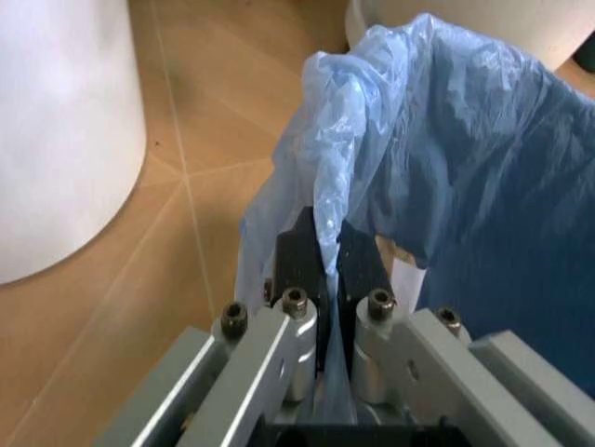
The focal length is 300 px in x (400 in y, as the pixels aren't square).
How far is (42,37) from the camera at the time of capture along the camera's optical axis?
24.2cm

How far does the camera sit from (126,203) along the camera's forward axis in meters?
0.441

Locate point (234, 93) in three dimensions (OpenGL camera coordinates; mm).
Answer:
(-115, 191, -580)

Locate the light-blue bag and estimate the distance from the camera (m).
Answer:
[446,140], 0.198 m

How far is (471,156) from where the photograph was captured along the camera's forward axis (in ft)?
0.667

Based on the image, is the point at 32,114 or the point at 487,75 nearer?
the point at 487,75

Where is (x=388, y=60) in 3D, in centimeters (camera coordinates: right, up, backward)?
(4.2, 5.5, -13.4)

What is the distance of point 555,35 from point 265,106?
1.506 feet

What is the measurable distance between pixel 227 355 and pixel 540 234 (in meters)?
0.231

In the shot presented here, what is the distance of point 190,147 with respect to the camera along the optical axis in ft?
1.664

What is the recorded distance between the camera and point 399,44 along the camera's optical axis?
5.44 inches

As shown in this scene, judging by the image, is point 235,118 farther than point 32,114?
Yes

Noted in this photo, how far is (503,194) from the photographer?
0.216 m

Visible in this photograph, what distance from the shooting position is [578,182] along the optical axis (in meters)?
0.186

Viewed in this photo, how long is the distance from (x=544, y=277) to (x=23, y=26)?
0.412 meters

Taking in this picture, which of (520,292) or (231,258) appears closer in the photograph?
(520,292)

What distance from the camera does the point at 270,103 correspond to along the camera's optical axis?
23.34 inches

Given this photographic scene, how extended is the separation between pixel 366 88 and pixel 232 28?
61.8cm
